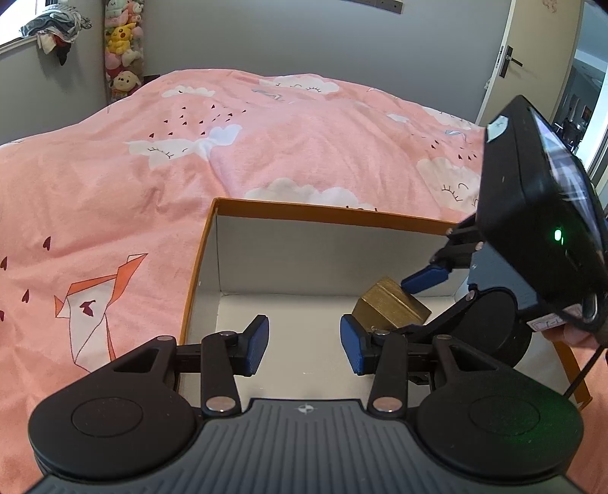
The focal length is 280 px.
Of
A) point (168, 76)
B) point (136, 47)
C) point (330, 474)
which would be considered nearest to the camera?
point (330, 474)

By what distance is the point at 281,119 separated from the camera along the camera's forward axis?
1.343 feet

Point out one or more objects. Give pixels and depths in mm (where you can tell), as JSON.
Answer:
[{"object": "open box", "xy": [327, 211], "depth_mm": 233}, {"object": "door", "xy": [532, 65]}]

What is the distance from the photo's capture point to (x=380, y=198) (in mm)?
346

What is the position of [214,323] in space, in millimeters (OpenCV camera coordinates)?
(-82, 64, 242)

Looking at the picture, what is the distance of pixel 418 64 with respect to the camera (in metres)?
1.42

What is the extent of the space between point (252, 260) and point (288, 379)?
0.11 meters

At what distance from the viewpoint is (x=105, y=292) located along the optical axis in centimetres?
21.9

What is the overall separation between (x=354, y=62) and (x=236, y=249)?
172.6 centimetres

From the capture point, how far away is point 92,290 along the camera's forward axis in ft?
0.70

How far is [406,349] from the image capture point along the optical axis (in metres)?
0.09

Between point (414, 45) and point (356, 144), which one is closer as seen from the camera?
point (356, 144)

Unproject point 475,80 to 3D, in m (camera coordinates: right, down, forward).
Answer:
(1.176, -1.191, 1.423)

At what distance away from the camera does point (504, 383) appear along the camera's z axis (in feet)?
0.19

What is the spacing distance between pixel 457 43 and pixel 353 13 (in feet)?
2.33

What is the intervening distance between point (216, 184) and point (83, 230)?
0.596 ft

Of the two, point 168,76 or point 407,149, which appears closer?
point 407,149

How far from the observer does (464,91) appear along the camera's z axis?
149.6 cm
